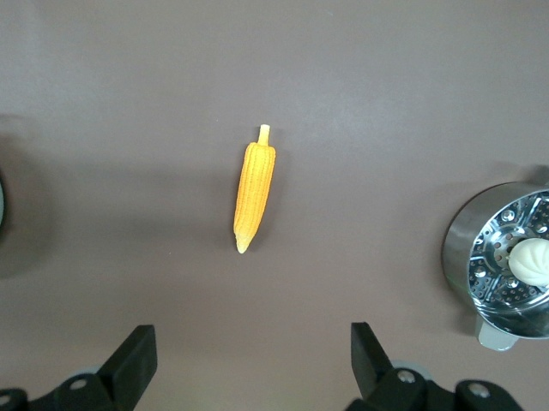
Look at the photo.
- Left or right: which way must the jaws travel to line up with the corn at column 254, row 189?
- Hmm, left.
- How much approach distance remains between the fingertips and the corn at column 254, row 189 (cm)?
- About 35.6 centimeters, forward only.
